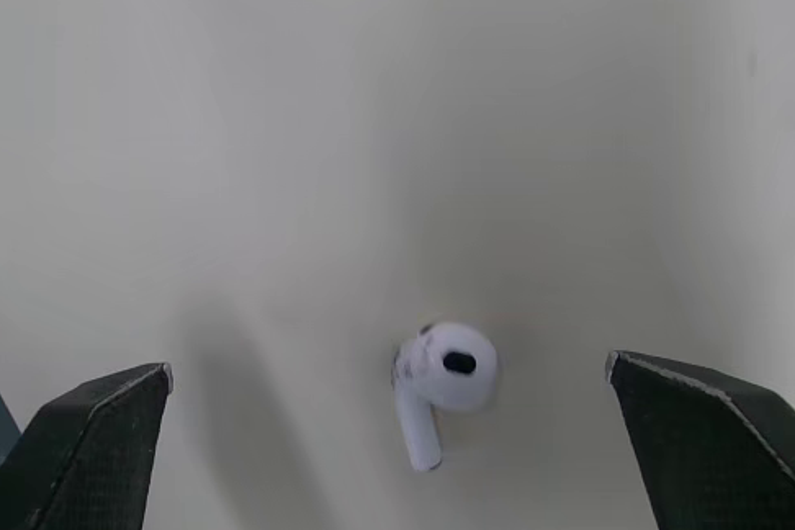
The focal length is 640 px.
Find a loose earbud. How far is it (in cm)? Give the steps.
Position in the image: (440, 372)
Edge pixels: (394, 358), (463, 413)
Apparent size = √((463 - 394)² + (413 - 358)²) = 88 px
Physical size ≈ 1.6 cm
Depth = focal length · physical size / apparent size = 640 · 1.6 / 88 = 11.6 cm
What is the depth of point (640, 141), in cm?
9.7
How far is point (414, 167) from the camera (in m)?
0.103
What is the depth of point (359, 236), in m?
0.108
